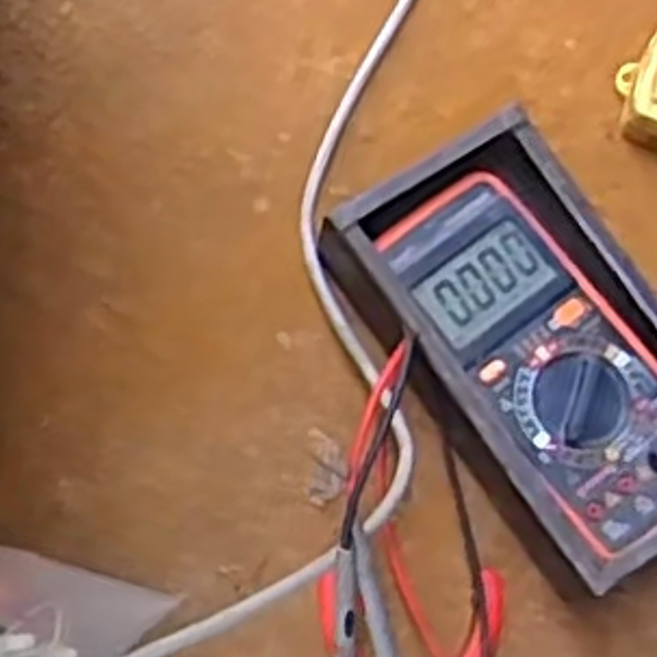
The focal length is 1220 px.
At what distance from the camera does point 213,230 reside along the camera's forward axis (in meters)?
0.62

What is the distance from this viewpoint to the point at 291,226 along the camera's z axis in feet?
2.03

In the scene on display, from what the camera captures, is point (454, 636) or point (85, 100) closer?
point (454, 636)

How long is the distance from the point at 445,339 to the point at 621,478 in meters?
0.10

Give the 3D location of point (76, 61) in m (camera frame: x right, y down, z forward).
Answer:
(-0.131, -0.139, 0.637)

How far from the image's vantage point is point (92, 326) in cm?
59.2

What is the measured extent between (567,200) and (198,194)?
181 mm

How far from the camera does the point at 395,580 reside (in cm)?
56.8

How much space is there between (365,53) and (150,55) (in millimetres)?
114

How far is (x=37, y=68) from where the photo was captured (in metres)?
0.63

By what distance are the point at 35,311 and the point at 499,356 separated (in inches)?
8.89

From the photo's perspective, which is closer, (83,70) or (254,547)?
(254,547)

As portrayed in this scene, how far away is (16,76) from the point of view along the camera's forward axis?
2.060 feet

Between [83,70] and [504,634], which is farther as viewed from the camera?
[83,70]

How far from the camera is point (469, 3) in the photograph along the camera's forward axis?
684mm

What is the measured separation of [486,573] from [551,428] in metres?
0.07

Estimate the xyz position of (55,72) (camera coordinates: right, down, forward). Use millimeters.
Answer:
(-142, -133, 632)

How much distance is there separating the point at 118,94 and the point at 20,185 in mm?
72

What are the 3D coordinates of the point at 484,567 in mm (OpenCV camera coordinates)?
(75, 115, 593)

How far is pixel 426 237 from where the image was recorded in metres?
0.59

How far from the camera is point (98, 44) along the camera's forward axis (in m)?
0.64
